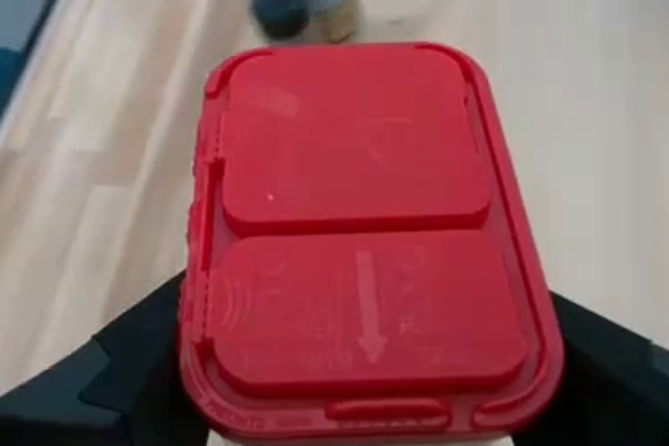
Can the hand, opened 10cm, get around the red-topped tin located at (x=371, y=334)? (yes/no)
Yes

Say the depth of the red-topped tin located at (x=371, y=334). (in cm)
The depth is 7.3cm.

